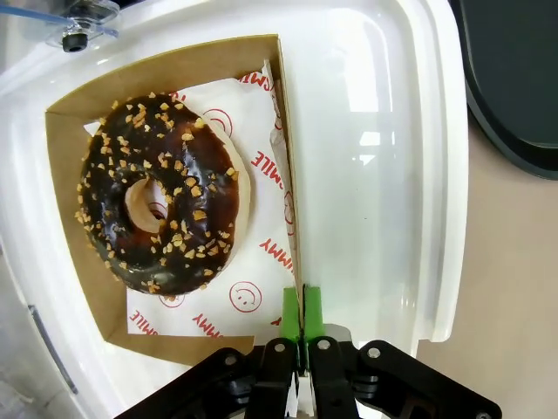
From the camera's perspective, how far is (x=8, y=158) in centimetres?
17.5

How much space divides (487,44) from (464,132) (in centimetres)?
5.6

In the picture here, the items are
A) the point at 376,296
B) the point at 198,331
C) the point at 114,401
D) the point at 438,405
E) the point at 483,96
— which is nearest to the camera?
the point at 438,405

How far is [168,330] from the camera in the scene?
0.176 m

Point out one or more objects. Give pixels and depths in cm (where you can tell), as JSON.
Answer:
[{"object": "white display tray", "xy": [375, 175], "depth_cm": 13.6}, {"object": "sprinkled chocolate donut", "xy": [161, 205]}, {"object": "box", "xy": [63, 201], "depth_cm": 14.4}]

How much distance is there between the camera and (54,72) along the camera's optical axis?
142 mm

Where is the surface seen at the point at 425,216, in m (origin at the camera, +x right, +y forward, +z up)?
(0.061, 0.121, -0.001)

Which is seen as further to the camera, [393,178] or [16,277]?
[16,277]

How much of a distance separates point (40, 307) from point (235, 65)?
0.799 feet

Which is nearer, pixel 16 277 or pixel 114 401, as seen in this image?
pixel 16 277

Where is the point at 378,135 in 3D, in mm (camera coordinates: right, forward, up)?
(44, 130, 34)

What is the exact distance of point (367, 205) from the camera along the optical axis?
0.462 ft

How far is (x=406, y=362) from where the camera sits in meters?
0.092

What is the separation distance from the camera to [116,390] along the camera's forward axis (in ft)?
0.756

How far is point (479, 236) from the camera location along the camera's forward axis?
0.453ft

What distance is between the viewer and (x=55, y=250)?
19.6 centimetres

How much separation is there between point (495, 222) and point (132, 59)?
8.12 inches

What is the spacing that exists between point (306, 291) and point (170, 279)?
6.4 cm
